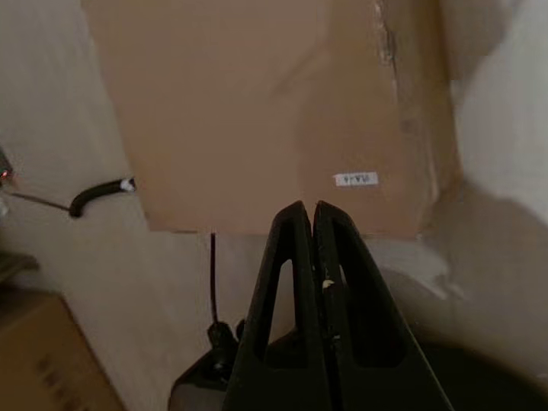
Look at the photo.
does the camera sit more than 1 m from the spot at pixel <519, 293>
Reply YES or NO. NO
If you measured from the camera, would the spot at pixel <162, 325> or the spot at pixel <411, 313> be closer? the spot at pixel <411, 313>
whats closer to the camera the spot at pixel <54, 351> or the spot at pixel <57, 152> the spot at pixel <57, 152>
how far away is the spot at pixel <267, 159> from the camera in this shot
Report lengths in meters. 0.481 m
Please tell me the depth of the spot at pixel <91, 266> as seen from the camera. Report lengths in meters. 1.011 m
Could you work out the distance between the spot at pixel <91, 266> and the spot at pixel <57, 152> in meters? 0.255 m
